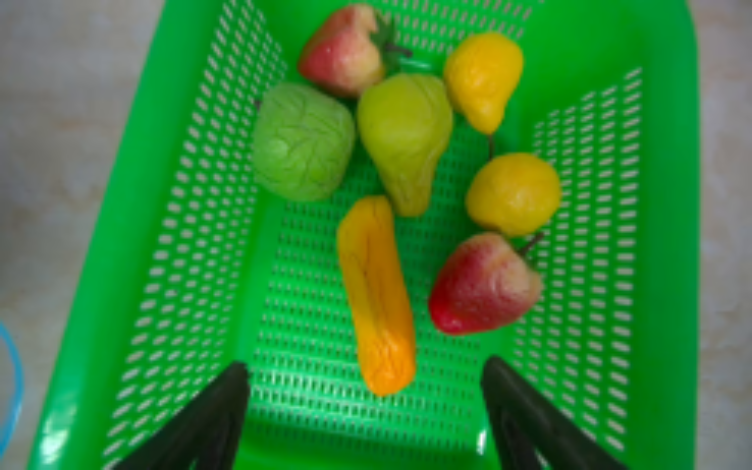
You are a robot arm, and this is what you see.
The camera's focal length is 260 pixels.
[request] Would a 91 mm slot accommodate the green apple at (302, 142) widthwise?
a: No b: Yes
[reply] b
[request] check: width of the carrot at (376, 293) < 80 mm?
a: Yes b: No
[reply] a
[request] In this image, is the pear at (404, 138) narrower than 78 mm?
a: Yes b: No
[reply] a
